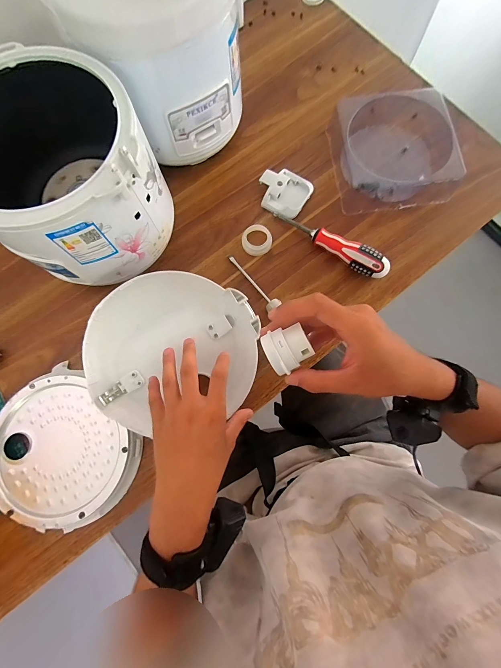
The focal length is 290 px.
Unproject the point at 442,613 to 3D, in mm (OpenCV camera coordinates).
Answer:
(120, 174, 178)

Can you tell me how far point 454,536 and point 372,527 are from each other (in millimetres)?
64

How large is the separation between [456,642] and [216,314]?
0.341 meters

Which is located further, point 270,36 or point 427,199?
point 270,36

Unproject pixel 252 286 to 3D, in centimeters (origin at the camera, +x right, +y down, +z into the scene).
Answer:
(0.3, -7.0, 42.0)

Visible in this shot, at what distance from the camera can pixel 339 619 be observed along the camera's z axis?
0.680 feet

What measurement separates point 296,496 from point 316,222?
0.394 metres

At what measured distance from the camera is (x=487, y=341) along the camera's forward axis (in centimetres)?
125.6

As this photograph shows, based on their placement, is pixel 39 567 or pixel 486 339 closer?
pixel 39 567

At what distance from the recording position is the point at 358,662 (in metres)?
0.180

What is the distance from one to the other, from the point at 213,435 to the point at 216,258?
0.879ft

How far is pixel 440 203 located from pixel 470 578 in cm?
48.3

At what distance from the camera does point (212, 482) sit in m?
0.273

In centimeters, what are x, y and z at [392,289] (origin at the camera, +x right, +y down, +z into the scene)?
(21.1, -6.6, 42.3)

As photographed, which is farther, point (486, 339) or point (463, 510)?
point (486, 339)

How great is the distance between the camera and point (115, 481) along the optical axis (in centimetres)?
36.4

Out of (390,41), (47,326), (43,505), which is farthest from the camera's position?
(390,41)

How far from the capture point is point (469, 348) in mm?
1303

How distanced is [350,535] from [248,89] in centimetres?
66.6

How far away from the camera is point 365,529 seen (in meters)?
0.265

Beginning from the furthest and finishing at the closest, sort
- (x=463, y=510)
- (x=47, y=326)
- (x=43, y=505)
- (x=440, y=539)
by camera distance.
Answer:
(x=47, y=326), (x=43, y=505), (x=463, y=510), (x=440, y=539)

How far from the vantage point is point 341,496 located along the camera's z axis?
33.7 cm

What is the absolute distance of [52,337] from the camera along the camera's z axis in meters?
0.419
